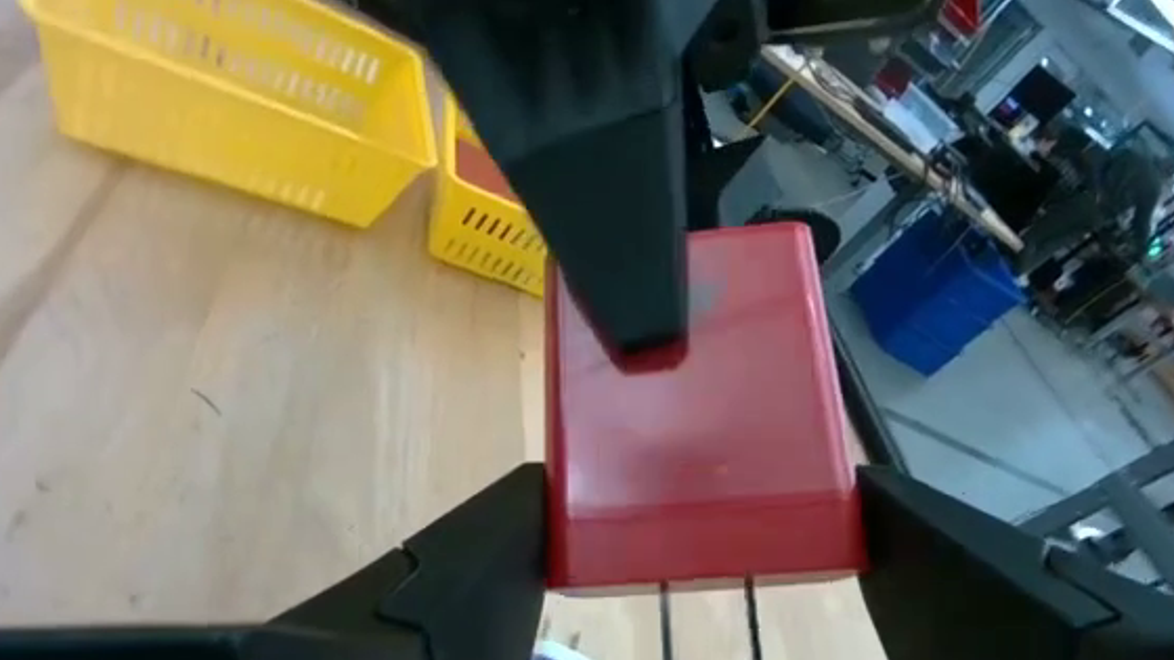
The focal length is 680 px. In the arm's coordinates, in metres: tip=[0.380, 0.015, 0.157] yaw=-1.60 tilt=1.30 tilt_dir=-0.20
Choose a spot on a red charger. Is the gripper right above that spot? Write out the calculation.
Red charger: at (699, 443)
Spot straight below the gripper: (696, 487)
Gap right in the image ≈ -0.009 m
Gap up in the image ≈ -0.005 m, ignoring height (the point only appears above the landing spot because of the viewpoint)
Image right, in the arm's axes = (cos(yaw), sin(yaw)) = (cos(-1.60), sin(-1.60)) = (-0.029, -1.000)
Image up, in the arm's axes = (-sin(yaw), cos(yaw)) = (1.000, -0.029)
Move = gap right * image right + gap up * image up = -0.009 * (-0.029, -1.000) + (-0.005) * (1.000, -0.029) = (-0.005, 0.009) m
New position = tip + move = (0.380, 0.015) + (-0.005, 0.009) = (0.375, 0.024) m
Distance to move = sqrt((-0.005)^2 + 0.009^2) = 0.010 m
Lined up (within 0.02 m)? 0.010 < 0.02, so yes
